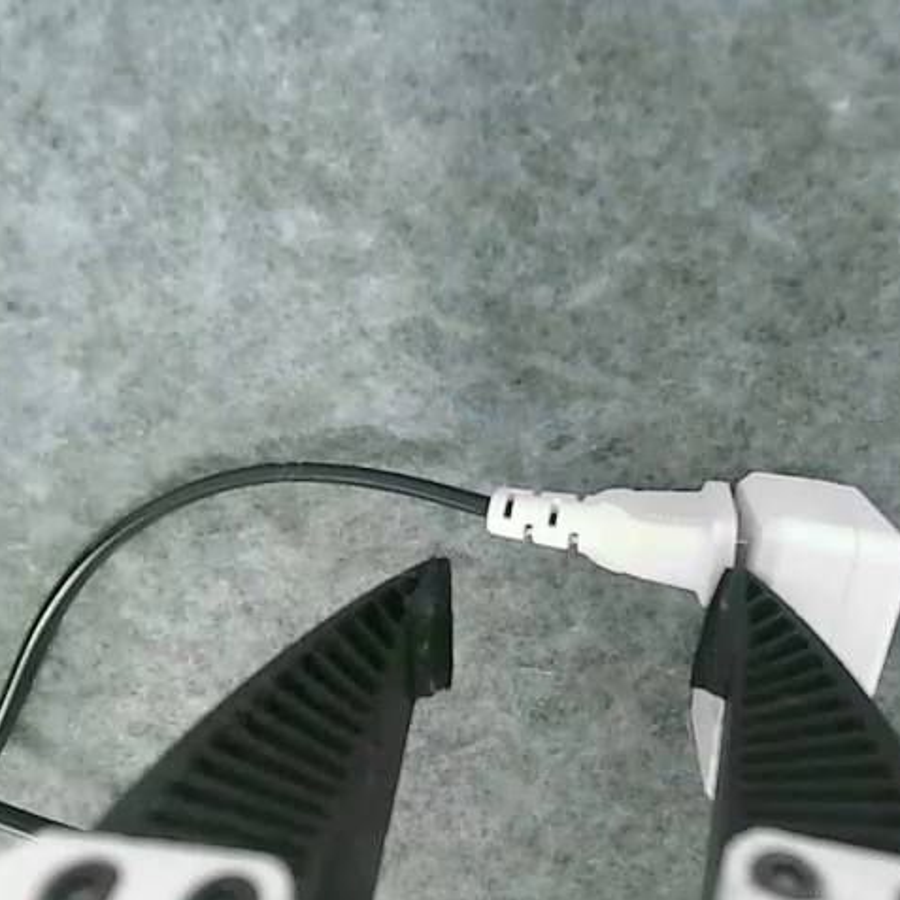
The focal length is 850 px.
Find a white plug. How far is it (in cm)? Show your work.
Position in the image: (629, 531)
Edge pixels: (529, 542), (733, 542)
Apparent size = 733 - 529 = 204 px
Physical size: about 3.3 cm
Distance from the camera = focal length * physical size / apparent size = 850 * 3.3 / 204 = 13.8 cm
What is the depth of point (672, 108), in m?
0.127
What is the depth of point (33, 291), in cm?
14.0
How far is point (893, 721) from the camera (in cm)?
15.6
